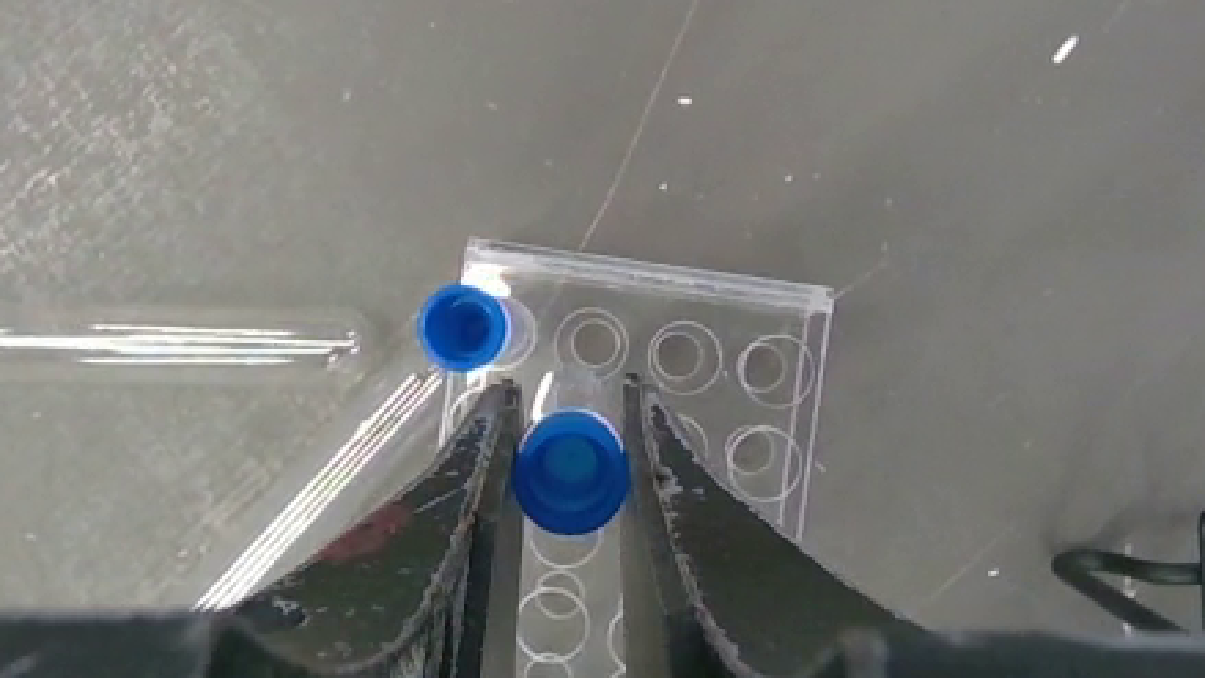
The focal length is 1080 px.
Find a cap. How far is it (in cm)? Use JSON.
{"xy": [569, 473], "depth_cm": 12.3}
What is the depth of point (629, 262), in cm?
24.7
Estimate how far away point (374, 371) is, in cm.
25.0
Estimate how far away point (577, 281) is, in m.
0.24
